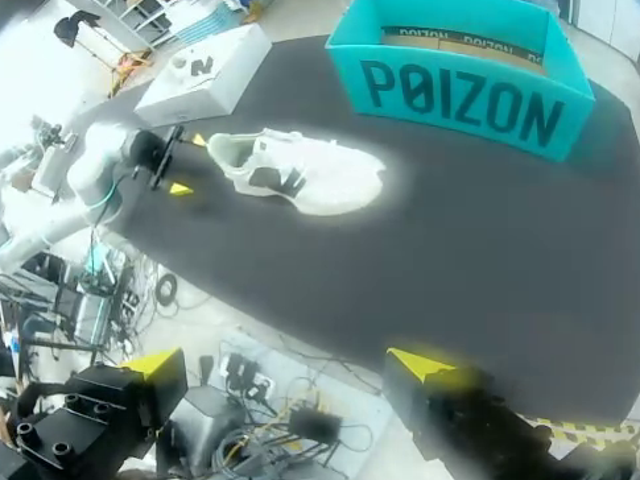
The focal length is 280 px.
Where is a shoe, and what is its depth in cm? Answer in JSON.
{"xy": [330, 180], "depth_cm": 36.7}
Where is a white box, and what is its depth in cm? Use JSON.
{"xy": [178, 96], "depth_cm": 58.8}
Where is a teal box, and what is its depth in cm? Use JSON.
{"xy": [483, 96], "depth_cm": 27.0}
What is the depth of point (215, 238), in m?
0.522
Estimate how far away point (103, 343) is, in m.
1.715
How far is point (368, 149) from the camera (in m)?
0.431
